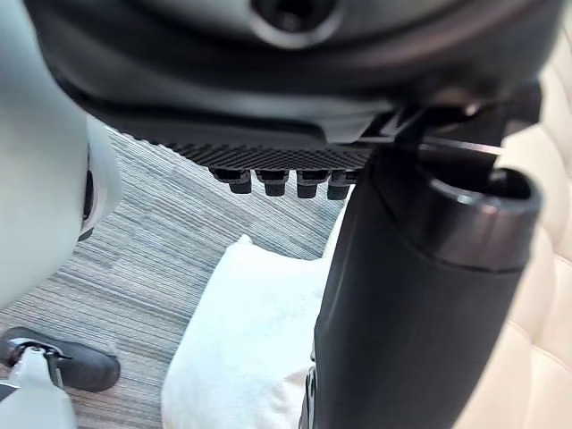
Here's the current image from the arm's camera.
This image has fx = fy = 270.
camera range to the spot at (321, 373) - 2.9 inches
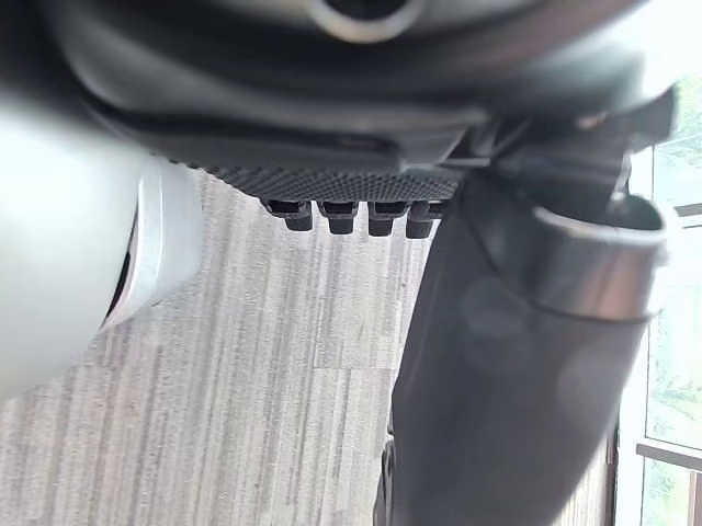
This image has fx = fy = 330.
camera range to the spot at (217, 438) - 23.6 inches
